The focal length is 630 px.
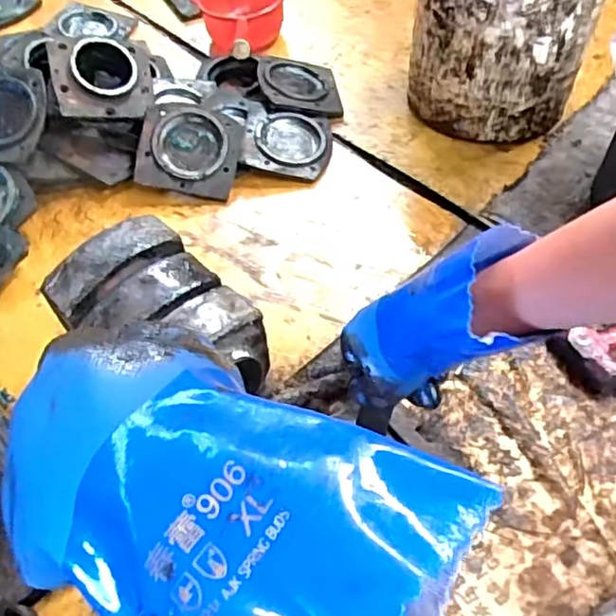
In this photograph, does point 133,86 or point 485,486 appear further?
point 133,86

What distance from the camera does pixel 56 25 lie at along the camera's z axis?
122.8cm

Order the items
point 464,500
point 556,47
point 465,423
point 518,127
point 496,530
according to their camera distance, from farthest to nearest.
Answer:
1. point 518,127
2. point 556,47
3. point 465,423
4. point 496,530
5. point 464,500

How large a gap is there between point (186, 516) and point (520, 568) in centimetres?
54.3

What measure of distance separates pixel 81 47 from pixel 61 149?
0.155 m

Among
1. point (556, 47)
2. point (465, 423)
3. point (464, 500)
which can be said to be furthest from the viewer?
point (556, 47)

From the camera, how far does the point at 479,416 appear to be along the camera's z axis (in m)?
0.721

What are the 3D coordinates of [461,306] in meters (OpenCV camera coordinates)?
(0.092, -0.001, 0.379)

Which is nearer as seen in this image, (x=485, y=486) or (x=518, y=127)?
(x=485, y=486)

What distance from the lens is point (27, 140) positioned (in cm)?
94.4

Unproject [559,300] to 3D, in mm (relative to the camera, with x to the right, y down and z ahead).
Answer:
(150, -4, 374)

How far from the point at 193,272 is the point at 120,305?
8.4cm

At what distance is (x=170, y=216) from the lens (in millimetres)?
946

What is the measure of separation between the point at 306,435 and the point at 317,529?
3.2 centimetres

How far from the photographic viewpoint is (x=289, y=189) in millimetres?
959

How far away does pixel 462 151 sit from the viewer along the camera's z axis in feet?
3.124

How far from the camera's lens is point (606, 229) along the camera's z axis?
35.3cm

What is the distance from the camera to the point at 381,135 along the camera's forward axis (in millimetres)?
982

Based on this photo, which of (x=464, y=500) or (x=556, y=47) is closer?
(x=464, y=500)

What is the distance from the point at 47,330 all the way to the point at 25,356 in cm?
4.7

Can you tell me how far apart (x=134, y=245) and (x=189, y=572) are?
560 mm

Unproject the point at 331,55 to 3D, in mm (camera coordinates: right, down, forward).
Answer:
(41, -445, 1106)

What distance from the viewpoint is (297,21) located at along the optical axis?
3.769ft
